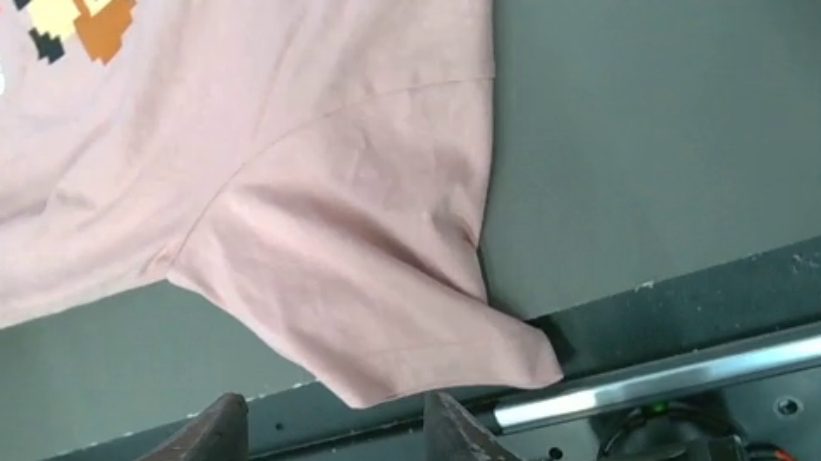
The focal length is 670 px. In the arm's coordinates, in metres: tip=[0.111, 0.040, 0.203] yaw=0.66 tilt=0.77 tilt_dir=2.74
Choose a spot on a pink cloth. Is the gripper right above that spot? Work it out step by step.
Pink cloth: pixel (74, 100)
Where the gripper would land: (515, 274)
Error right in the image ≈ -0.272 m
Error up in the image ≈ 0.090 m
Image right, in the arm's axes = (cos(yaw), sin(yaw)) = (cos(0.66), sin(0.66)) = (0.790, 0.613)
Image up, in the arm's axes = (-sin(yaw), cos(yaw)) = (-0.613, 0.790)
Move = error right × image right + error up × image up = -0.272 × (0.790, 0.613) + 0.090 × (-0.613, 0.790) = (-0.270, -0.096) m
Target = tip + move = (0.111, 0.040) + (-0.270, -0.096) = (-0.159, -0.056) m
Distance to move = √((-0.270)² + (-0.096)²) = 0.287 m
Lined up (within 0.02 m)? 0.287 ≥ 0.02, so no
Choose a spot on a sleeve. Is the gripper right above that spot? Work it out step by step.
Sleeve: pixel (338, 242)
Where the gripper would land: (515, 274)
Error right in the image ≈ -0.090 m
Error up in the image ≈ 0.013 m
Image right, in the arm's axes = (cos(yaw), sin(yaw)) = (cos(0.66), sin(0.66)) = (0.790, 0.613)
Image up, in the arm's axes = (-sin(yaw), cos(yaw)) = (-0.613, 0.790)
Move = error right × image right + error up × image up = -0.090 × (0.790, 0.613) + 0.013 × (-0.613, 0.790) = (-0.079, -0.045) m
Target = tip + move = (0.111, 0.040) + (-0.079, -0.045) = (0.032, -0.005) m
Distance to move = √((-0.079)² + (-0.045)²) = 0.091 m
Lined up (within 0.02 m)? 0.091 ≥ 0.02, so no
